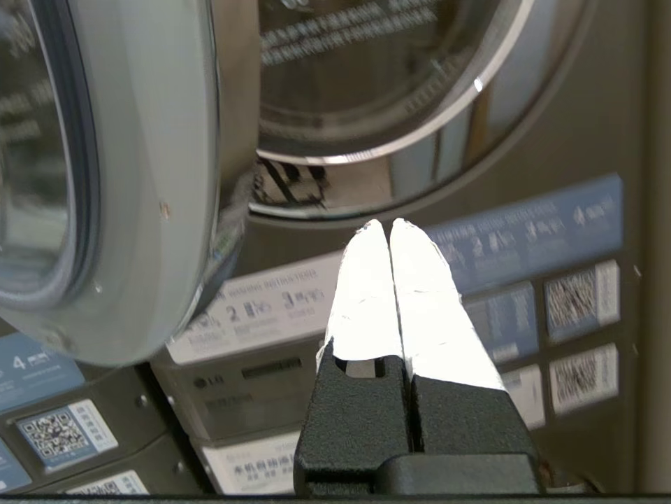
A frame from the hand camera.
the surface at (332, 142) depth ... 19.4 inches
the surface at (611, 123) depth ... 20.3 inches
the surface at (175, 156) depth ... 7.4 inches
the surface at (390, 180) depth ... 20.1 inches
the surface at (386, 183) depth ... 20.1 inches
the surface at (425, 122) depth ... 19.3 inches
